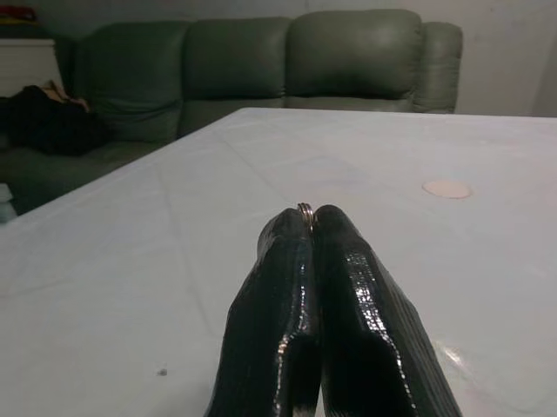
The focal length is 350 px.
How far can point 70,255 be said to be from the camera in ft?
0.836

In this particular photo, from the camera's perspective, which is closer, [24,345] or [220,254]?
[24,345]

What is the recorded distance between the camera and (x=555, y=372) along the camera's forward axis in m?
0.164

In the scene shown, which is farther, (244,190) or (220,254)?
(244,190)

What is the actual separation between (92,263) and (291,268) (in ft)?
0.739

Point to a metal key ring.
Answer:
[305, 210]

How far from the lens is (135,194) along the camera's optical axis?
0.358 meters

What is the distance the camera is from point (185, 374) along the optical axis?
162 mm

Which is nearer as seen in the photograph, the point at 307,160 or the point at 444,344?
the point at 444,344

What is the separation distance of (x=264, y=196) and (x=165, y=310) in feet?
0.549

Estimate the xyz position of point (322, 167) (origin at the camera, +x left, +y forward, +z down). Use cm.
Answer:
(-5.2, 42.2, -4.6)

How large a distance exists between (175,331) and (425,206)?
9.52 inches

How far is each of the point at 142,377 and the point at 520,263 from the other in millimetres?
246

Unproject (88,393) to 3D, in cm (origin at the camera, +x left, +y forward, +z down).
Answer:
(8.4, 15.4, 8.3)

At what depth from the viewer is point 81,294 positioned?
0.215m

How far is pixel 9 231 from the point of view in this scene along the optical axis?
291 mm

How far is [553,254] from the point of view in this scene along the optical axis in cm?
24.9

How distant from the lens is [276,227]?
8.6cm
